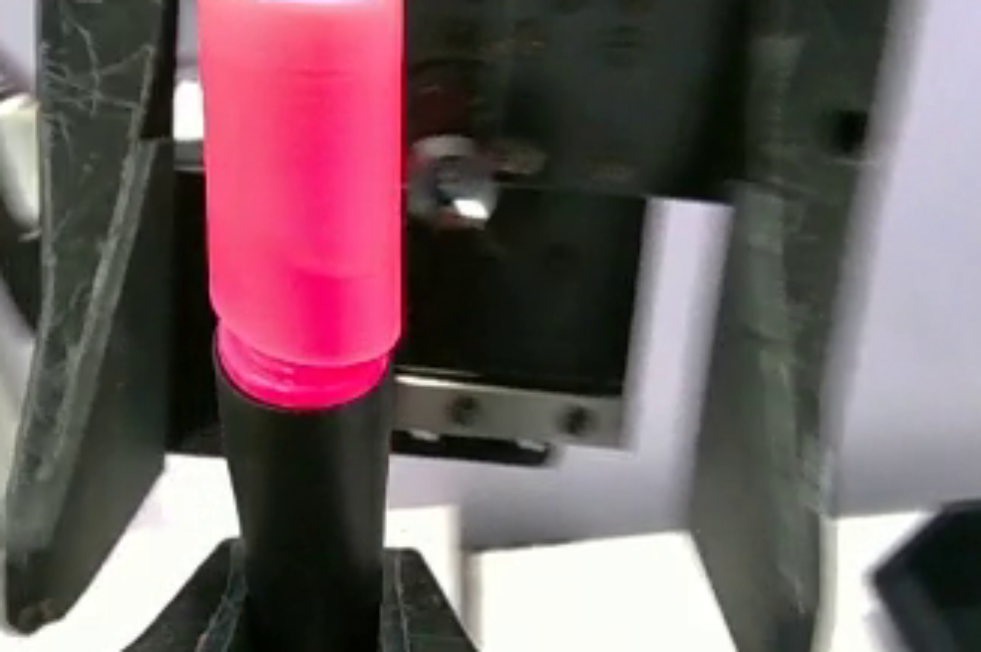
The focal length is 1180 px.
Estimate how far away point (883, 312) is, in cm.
76.5
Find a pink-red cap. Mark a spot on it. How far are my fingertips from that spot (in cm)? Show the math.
Where the fingertips would meet: at (320, 576), depth: about 14.9 cm
Pink-red cap: at (297, 28), depth: about 8.7 cm
Forward = object depth - fingertip depth = 8.7 - 14.9 = -6.2 cm
Right of the fingertips: about 0.1 cm
Down from the fingertips: about -4.9 cm
Total distance = sqrt(forward^2 + right^2 + down^2) = sqrt((-6.2)^2 + 0.1^2 + (-4.9)^2) = 7.9 cm
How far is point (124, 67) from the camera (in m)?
0.17
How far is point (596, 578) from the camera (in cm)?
78.7
